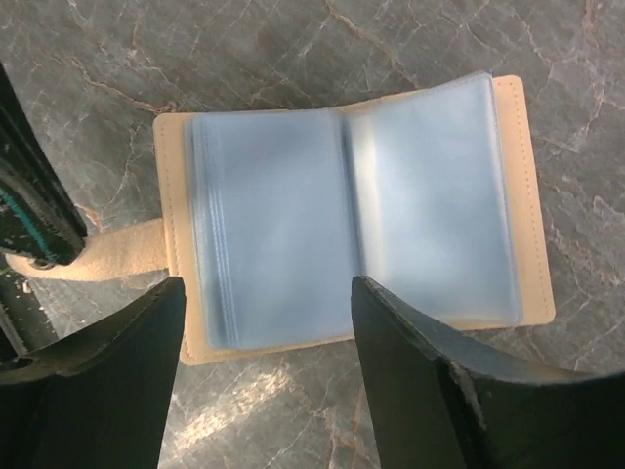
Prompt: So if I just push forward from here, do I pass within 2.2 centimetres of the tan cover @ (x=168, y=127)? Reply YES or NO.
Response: NO.

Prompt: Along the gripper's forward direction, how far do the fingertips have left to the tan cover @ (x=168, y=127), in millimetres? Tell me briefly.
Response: The approach depth from the fingertips to the tan cover @ (x=168, y=127) is about 60 millimetres.

